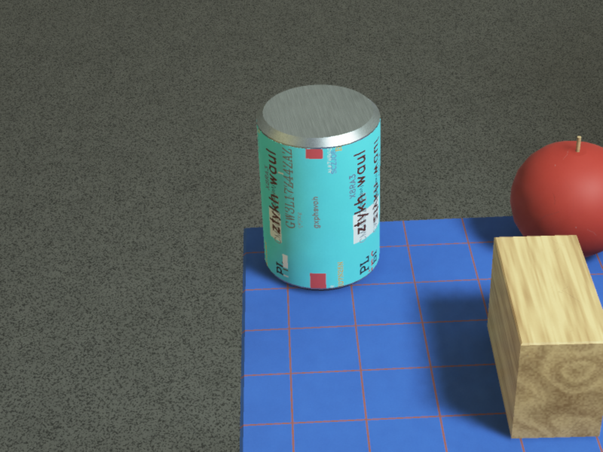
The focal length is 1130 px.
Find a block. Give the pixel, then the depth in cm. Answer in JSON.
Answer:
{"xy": [546, 337], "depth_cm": 56.4}

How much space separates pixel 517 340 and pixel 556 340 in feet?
0.065

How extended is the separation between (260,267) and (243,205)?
5.607 feet

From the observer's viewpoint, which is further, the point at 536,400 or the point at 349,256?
the point at 349,256

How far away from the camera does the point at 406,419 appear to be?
24.10 inches

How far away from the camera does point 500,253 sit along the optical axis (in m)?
0.624

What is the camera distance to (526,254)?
0.622 metres

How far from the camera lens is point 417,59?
9.809 ft

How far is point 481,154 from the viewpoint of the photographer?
8.462 feet

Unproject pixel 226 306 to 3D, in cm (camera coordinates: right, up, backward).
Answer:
(-14.2, -15.2, -214.9)

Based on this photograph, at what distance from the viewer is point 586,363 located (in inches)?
22.35

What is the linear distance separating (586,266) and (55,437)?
4.662 feet

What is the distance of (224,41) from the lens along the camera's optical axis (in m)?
3.117

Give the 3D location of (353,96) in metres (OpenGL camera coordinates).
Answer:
(0.032, 0.079, -0.687)

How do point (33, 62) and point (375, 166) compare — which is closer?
point (375, 166)

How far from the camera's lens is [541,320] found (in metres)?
0.575

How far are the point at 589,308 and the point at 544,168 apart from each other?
0.457ft

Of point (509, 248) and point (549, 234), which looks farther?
point (549, 234)
